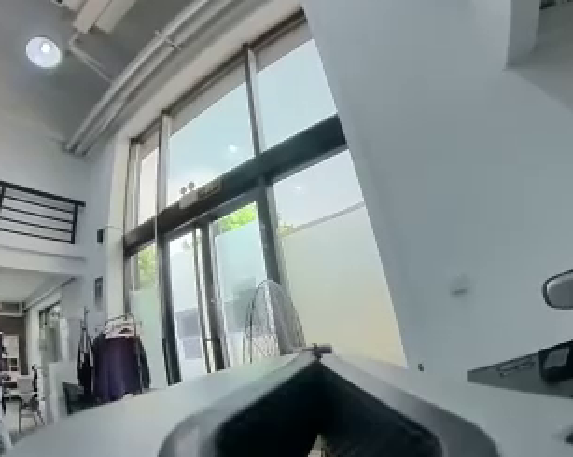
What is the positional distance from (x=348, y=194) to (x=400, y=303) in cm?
95.4

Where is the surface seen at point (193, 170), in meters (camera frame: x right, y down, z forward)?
(-1.118, -0.684, 3.267)

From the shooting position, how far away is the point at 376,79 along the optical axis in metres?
1.771

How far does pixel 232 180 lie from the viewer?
2.694 m

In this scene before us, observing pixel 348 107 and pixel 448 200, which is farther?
pixel 348 107

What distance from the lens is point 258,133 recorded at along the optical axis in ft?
8.781

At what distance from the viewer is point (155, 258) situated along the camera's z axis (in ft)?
10.544

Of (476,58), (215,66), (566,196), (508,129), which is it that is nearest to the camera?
(566,196)

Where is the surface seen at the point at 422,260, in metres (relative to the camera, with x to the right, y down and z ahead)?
(0.744, 0.179, 1.435)

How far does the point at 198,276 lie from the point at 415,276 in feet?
6.772

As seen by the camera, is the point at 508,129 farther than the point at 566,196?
Yes

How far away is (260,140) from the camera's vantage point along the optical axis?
2643 millimetres

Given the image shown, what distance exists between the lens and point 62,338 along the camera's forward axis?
134.24 inches

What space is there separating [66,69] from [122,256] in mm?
3192

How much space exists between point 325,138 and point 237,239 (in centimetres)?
122.2

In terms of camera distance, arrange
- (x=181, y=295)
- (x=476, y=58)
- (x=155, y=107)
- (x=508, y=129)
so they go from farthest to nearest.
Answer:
(x=155, y=107) > (x=181, y=295) > (x=476, y=58) > (x=508, y=129)

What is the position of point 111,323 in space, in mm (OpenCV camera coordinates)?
(-2169, 1176, 3140)

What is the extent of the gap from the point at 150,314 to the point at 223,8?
148.31 inches

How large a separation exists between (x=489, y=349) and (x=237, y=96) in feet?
10.885

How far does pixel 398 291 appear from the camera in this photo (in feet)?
4.846

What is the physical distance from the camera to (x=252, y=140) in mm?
2669

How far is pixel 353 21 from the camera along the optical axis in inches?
77.59

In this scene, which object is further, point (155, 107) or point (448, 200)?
point (155, 107)
